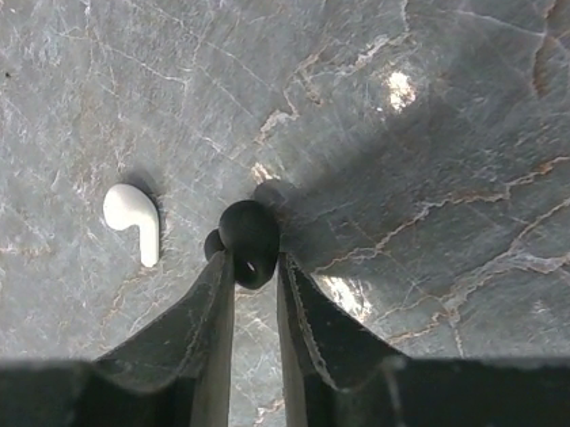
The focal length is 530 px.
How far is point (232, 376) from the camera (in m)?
0.193
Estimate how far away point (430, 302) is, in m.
0.133
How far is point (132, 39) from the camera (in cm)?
15.2
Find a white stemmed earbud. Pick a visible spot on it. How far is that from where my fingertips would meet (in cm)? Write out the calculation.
Where the fingertips would meet: at (256, 263), depth ≈ 14.9 cm
White stemmed earbud: at (128, 208), depth ≈ 17.2 cm
Ahead = object depth - fingertip depth = 17.2 - 14.9 = 2.3 cm
Right of the fingertips ≈ -4.2 cm
Down from the fingertips ≈ -1.5 cm
Straight-line distance = √(ahead² + right² + down²) = √(2.3² + (-4.2)² + (-1.5)²) = 5.0 cm
